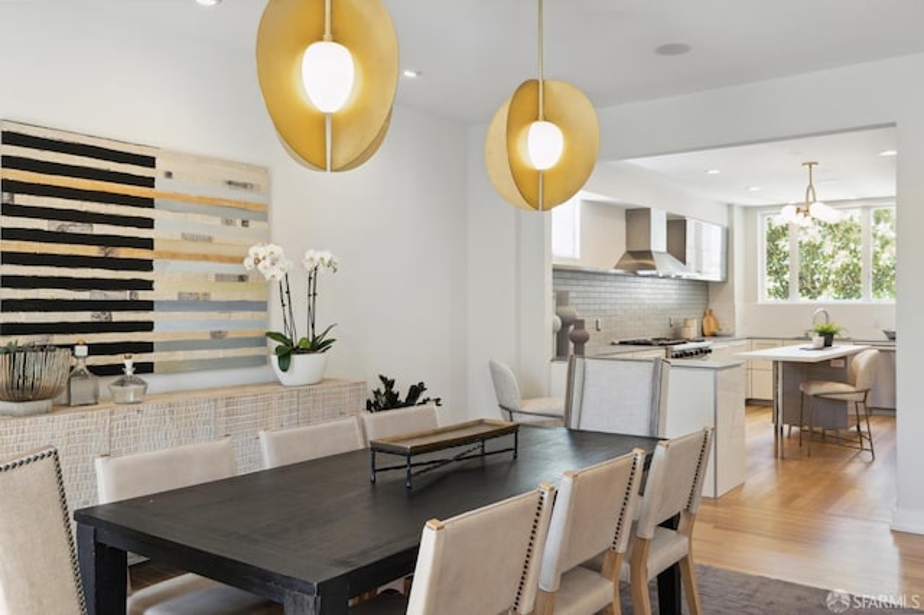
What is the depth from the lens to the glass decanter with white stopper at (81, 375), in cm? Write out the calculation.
Edges: (82, 342), (82, 405)
True size across the view: about 27.4 cm
Size in pixels = 405 - 342 = 63 px
Focal length: about 770 px
Distance = focal length * true size / size in pixels = 770 * 27.4 / 63 = 334.9 cm
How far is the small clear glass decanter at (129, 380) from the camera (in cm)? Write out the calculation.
Edges: (128, 354), (128, 404)
True size across the view: about 22.1 cm
Size in pixels = 404 - 354 = 50 px
Distance = focal length * true size / size in pixels = 770 * 22.1 / 50 = 340.3 cm
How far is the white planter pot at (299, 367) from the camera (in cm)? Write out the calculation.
Edges: (271, 366), (326, 364)
True size across the view: about 29.6 cm
Size in pixels = sqrt((326 - 271)^2 + (366 - 364)^2) = 55 px
Distance = focal length * true size / size in pixels = 770 * 29.6 / 55 = 414.4 cm
